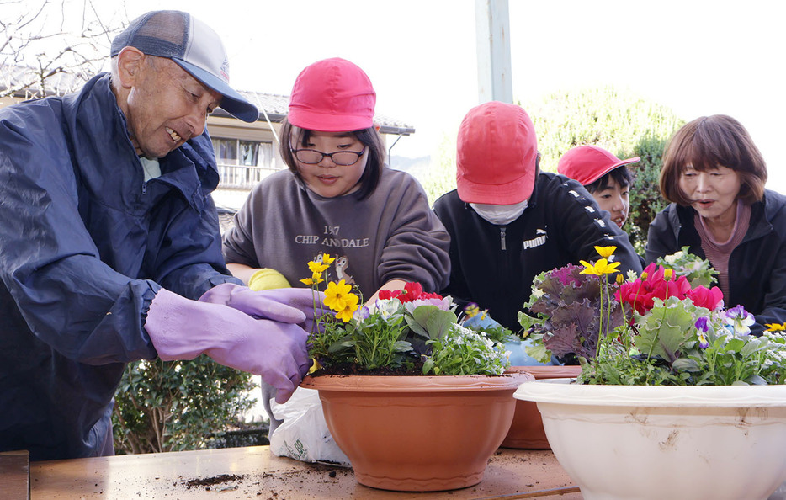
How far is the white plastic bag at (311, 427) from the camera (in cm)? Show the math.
Endpoints: (271, 452), (343, 452)
True size ≈ 14.1 cm
Size in the image = 343 - 271 = 72 px
Focal length ≈ 650 px
Distance from the camera = focal length × true size / size in the image = 650 × 14.1 / 72 = 127.3 cm
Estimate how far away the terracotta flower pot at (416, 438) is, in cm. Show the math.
Endpoints: (302, 382), (531, 380)
True size ≈ 35.4 cm
Size in the image = √((531 - 302)² + (382 - 380)²) = 229 px
Distance from the camera = focal length × true size / size in the image = 650 × 35.4 / 229 = 100.5 cm
